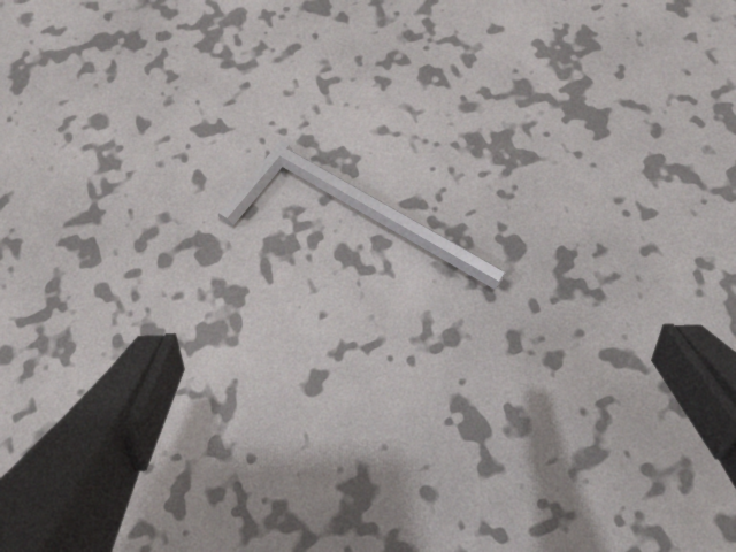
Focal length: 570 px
I want to know how far the point at (197,321) is from the hex key seen at (361,205). [cm] Tell me briefly.
Answer: Approximately 5.9 cm.
Which one is closer to the lens, the point at (367,453) or the point at (539,14), in this image? Answer in a sentence.
Answer: It's the point at (367,453).
Depth reading at the hex key seen at (361,205) (cm)? Tell me briefly.
Answer: About 17.3 cm from the camera.
Estimate how far the point at (367,453) lies from the point at (398,353) in the physical scene. [cm] Tell me briefly.
Answer: Roughly 2.8 cm.
